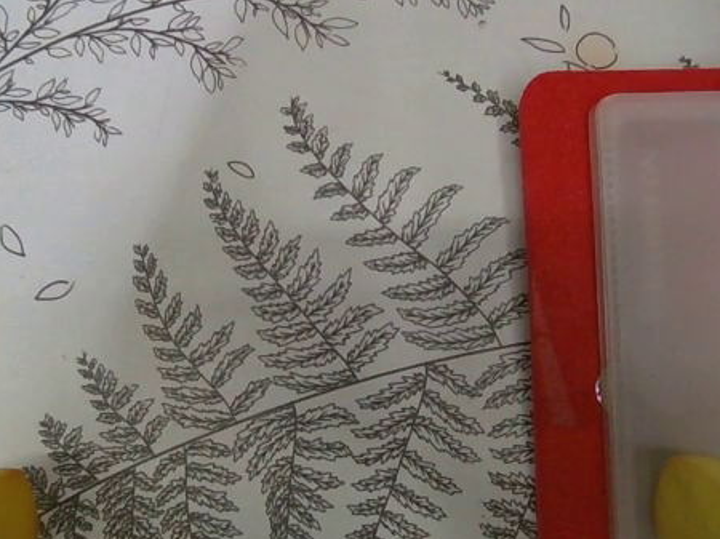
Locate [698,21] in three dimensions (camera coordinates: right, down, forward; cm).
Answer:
(6.2, -4.6, 11.6)

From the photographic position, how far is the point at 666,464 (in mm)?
95

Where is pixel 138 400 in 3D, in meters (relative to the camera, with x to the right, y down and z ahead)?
(-0.038, 0.022, 0.104)

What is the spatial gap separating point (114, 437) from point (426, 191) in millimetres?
68

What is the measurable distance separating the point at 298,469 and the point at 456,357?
0.106 feet

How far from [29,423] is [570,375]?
0.091m

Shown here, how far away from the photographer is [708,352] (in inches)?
4.07

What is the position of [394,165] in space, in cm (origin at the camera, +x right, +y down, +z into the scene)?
(0.6, -1.8, 11.1)

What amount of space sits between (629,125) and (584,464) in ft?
0.185

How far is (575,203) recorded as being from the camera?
0.105m

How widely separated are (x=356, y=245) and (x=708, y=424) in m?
0.064

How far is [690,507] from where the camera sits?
0.088 meters

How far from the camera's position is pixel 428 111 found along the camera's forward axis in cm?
11.3

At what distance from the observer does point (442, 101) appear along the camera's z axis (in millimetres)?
113

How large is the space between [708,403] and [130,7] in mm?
123

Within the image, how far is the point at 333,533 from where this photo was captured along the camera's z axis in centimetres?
10.1

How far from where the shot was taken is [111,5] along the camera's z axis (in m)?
0.115

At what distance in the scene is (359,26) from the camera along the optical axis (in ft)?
0.378
